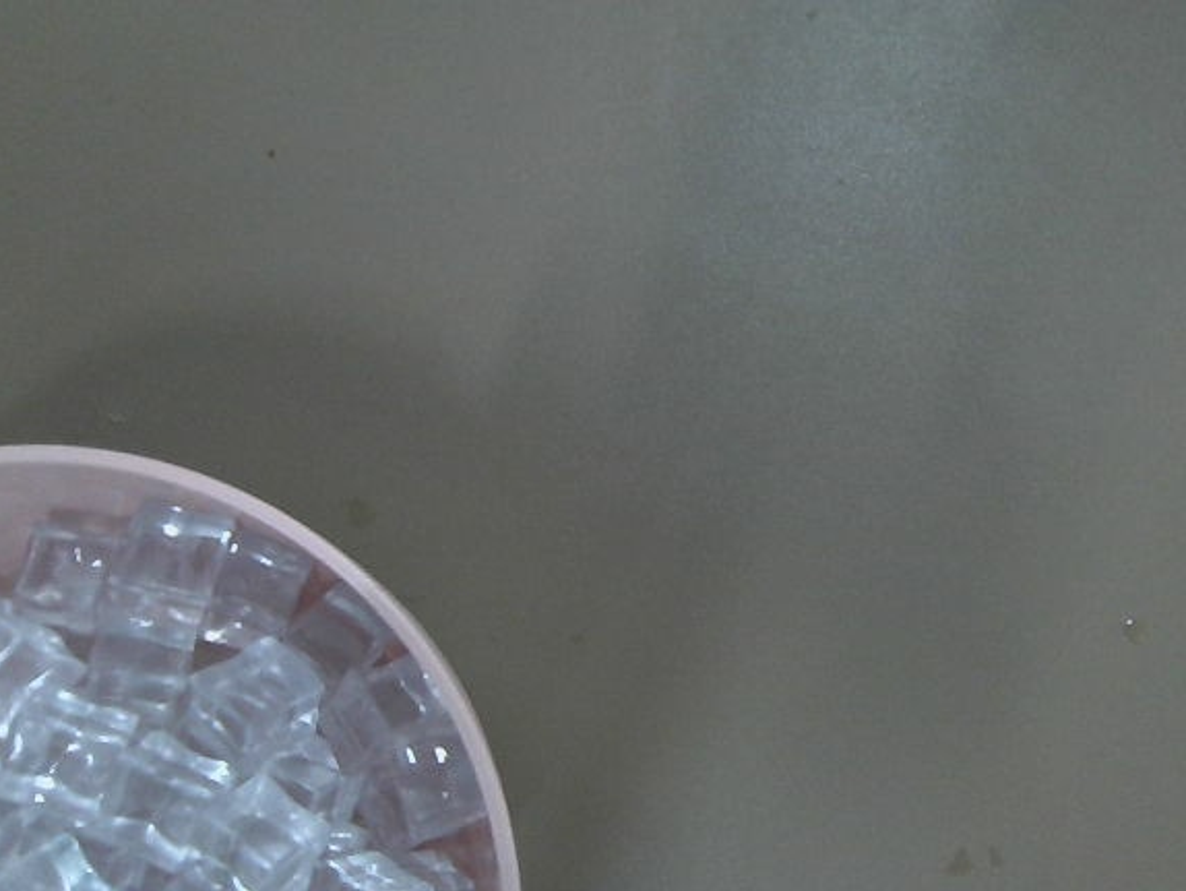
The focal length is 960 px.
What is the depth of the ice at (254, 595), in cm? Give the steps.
Physical span ~ 1.9 cm
Endpoints: (218, 581), (291, 609)
Span in pixels = sqrt((291 - 218)**2 + (609 - 581)**2) = 78 px
Depth = focal length * physical span / span in pixels = 960 * 1.9 / 78 = 23.4 cm
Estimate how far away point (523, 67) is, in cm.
30.0
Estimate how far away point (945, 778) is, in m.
0.288
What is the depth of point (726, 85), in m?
0.299
